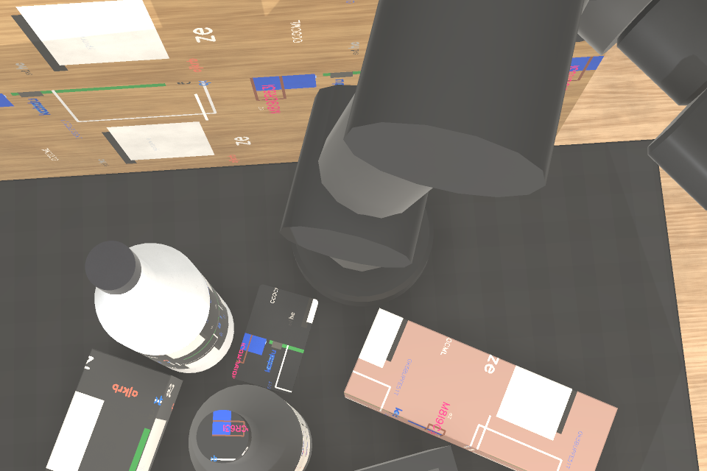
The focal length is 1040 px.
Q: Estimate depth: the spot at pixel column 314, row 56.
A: Around 109.4 cm.
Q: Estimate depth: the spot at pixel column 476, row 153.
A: Around 45.3 cm.
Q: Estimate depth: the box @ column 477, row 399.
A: Around 82.6 cm.
